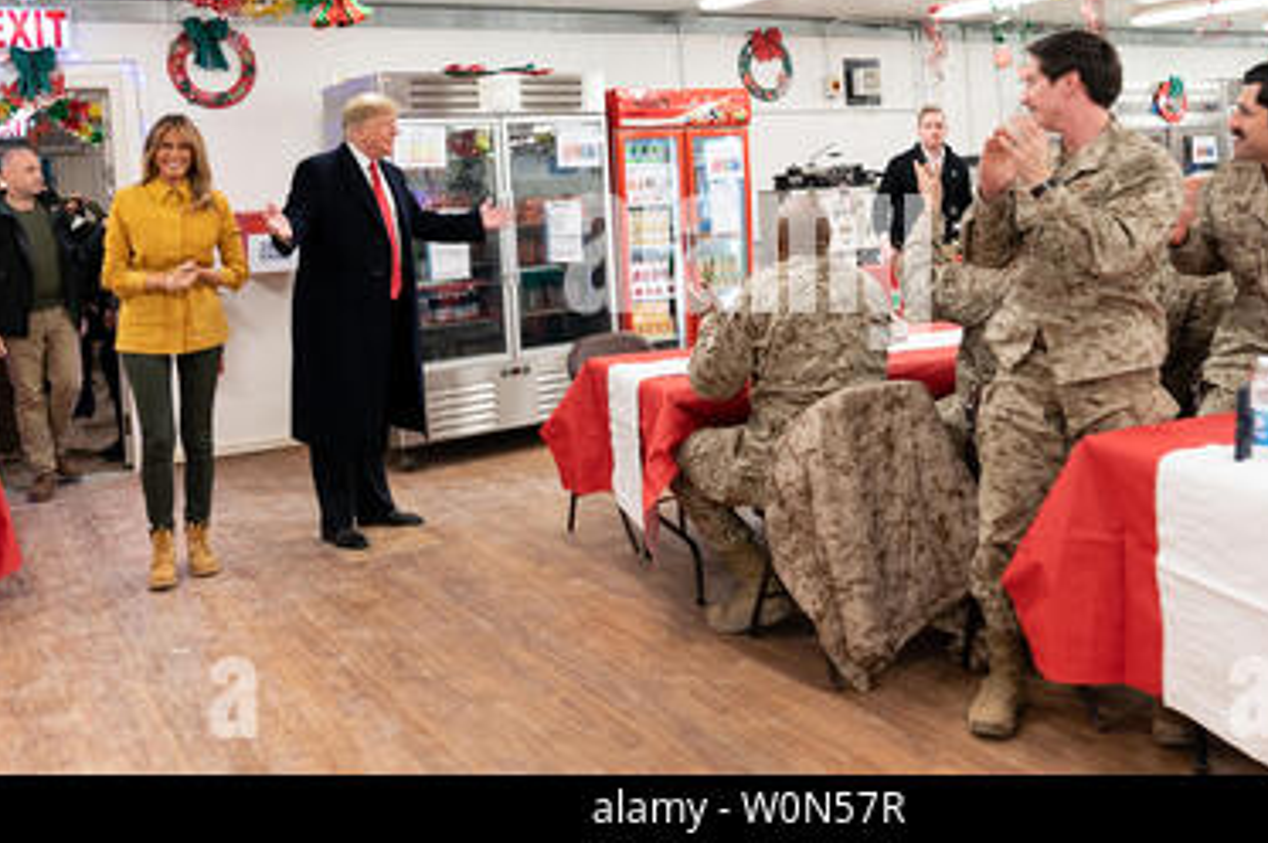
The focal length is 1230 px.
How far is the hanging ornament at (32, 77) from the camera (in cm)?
649.4
